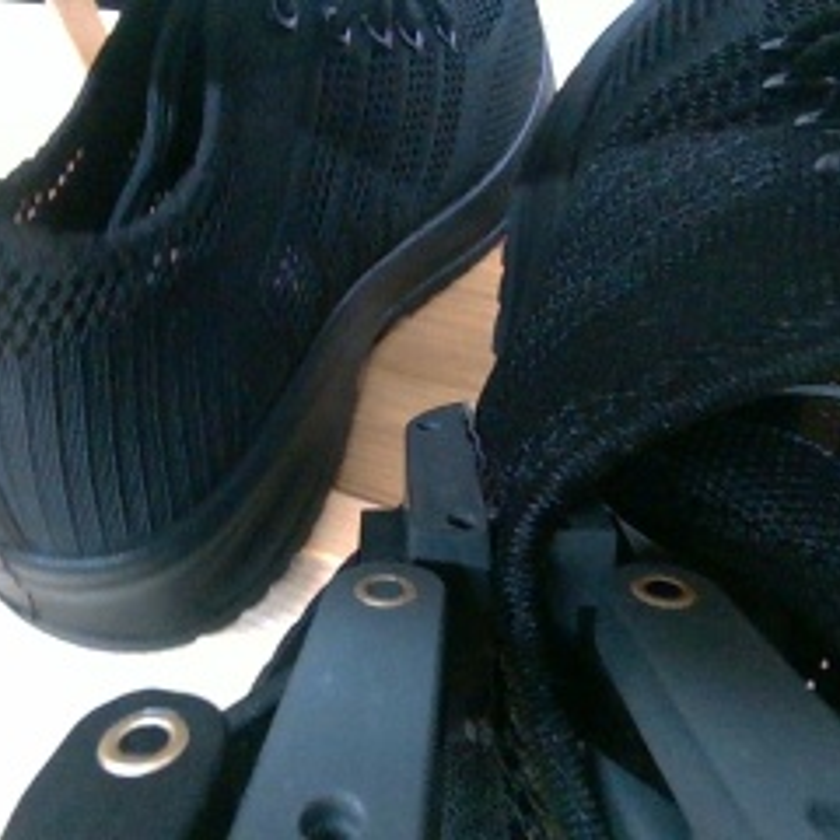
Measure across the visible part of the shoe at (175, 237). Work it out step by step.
True span ≈ 12.4 cm
Edges: (101, 61), (301, 538)
Apparent span = √((301 − 101)² + (538 − 61)²) = 517 px
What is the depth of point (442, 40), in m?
0.22
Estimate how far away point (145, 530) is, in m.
0.16
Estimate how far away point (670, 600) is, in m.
0.07
